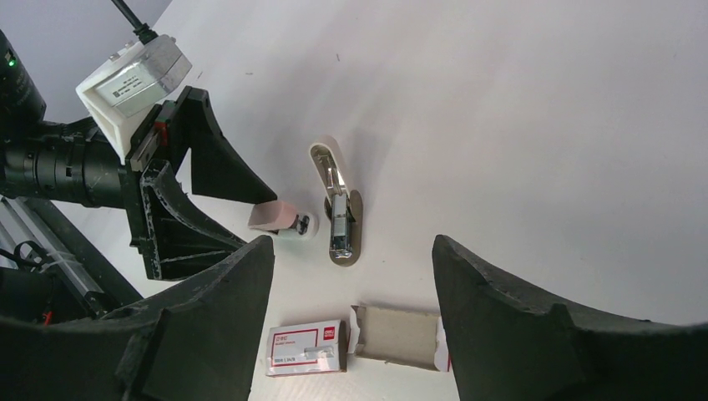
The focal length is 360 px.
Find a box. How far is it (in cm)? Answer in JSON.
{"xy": [305, 350], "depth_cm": 28.3}
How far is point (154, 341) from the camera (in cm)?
6.1
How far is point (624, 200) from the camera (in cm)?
24.7
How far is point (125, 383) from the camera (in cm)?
5.6
